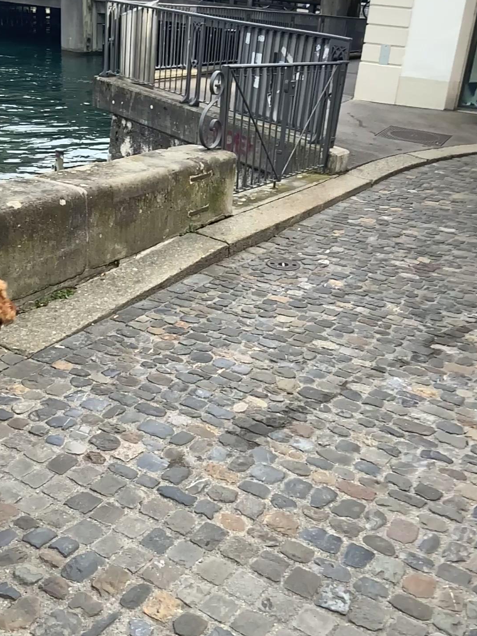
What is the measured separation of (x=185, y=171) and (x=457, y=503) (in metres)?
3.11

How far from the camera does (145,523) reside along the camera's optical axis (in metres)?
2.25

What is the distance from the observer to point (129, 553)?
2.11 m

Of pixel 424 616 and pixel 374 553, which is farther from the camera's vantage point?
pixel 374 553

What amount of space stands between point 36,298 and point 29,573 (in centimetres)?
196

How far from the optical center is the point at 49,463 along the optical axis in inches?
98.8

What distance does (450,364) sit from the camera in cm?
343

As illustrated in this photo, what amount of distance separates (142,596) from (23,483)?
26.4 inches

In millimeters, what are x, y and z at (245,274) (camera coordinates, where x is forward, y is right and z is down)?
(4418, 42, -271)

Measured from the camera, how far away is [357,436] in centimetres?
278

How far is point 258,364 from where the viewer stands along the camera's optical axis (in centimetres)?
331

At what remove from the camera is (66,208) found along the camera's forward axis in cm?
379

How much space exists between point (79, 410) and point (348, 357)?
4.32ft

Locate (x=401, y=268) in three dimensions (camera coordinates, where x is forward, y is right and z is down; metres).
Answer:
(4.72, 1.08, -0.33)

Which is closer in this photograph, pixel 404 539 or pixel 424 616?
pixel 424 616

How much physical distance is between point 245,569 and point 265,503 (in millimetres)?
318

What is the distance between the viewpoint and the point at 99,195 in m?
4.00

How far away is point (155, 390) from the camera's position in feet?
9.99

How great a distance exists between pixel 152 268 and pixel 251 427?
1759 millimetres

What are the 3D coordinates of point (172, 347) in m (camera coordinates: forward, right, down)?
(3.44, -0.32, 0.14)
